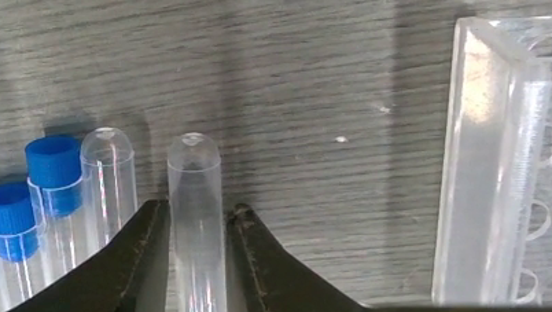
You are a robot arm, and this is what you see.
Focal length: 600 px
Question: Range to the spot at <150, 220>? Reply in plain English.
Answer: It's 12.6 centimeters away.

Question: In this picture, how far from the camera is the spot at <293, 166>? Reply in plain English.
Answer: Approximately 14.4 centimeters.

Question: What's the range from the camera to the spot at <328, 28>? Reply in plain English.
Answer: The spot at <328, 28> sits about 13.0 centimeters away.

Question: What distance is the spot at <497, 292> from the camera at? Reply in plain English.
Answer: The spot at <497, 292> sits about 13.8 centimeters away.

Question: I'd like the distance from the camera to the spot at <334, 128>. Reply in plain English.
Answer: Roughly 14.0 centimeters.

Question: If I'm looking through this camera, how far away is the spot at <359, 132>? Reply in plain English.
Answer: Roughly 14.1 centimeters from the viewpoint.

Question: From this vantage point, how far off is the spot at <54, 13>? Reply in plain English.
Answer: About 12.7 centimeters.

